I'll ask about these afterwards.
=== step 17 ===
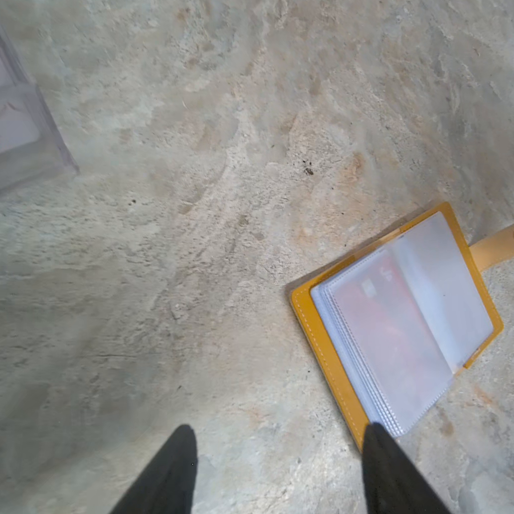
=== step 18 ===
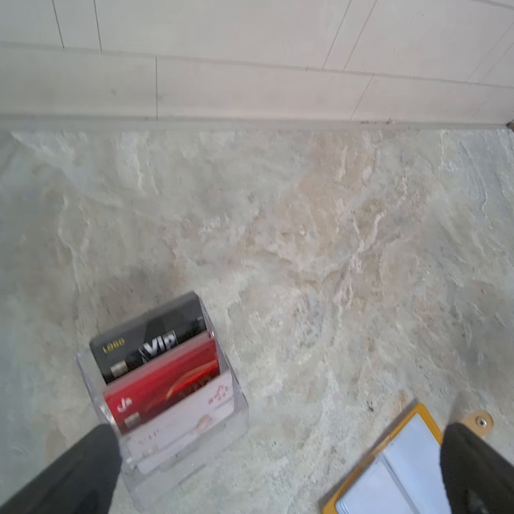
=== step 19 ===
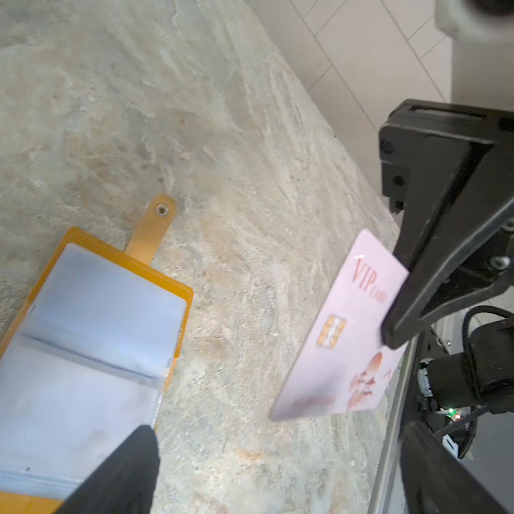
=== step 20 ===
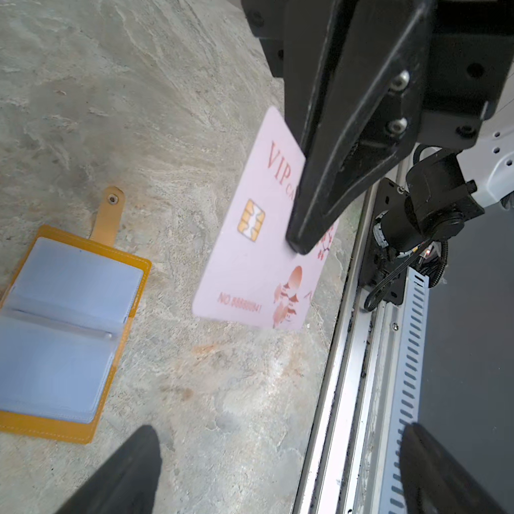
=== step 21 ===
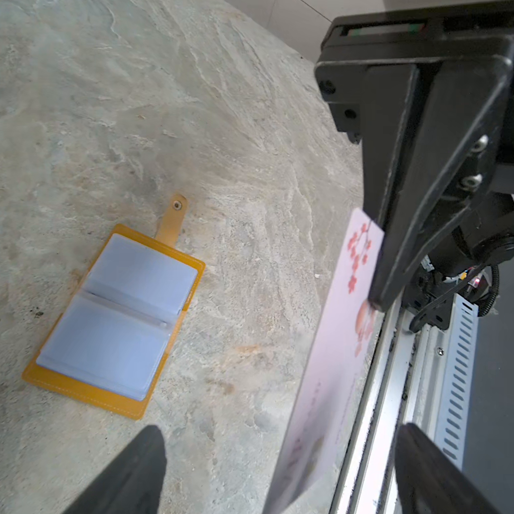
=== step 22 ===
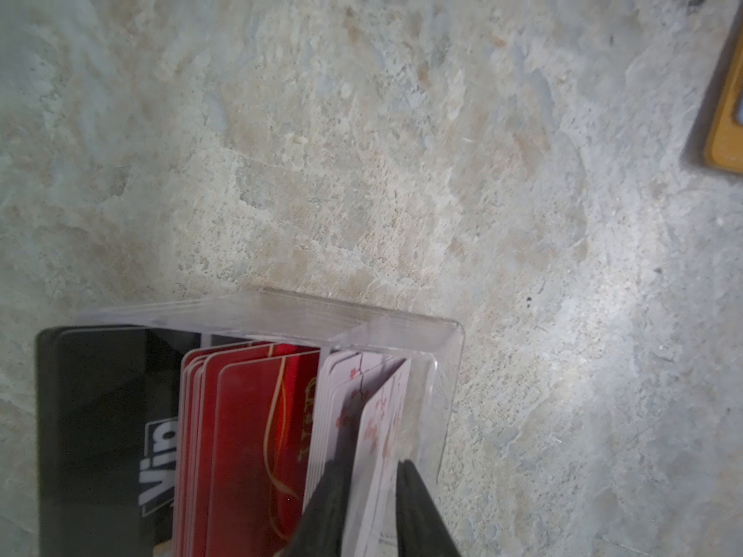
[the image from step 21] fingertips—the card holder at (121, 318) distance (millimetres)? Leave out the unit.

273

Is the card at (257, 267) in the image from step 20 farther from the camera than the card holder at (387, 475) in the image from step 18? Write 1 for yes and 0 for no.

0

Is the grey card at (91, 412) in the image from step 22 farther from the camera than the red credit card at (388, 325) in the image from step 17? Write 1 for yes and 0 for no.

0

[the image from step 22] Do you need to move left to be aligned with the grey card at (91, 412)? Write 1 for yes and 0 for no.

1

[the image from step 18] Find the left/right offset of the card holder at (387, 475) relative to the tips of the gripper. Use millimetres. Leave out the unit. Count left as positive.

-111

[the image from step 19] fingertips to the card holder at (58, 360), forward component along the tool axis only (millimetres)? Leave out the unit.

94

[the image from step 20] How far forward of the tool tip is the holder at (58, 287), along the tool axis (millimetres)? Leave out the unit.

197

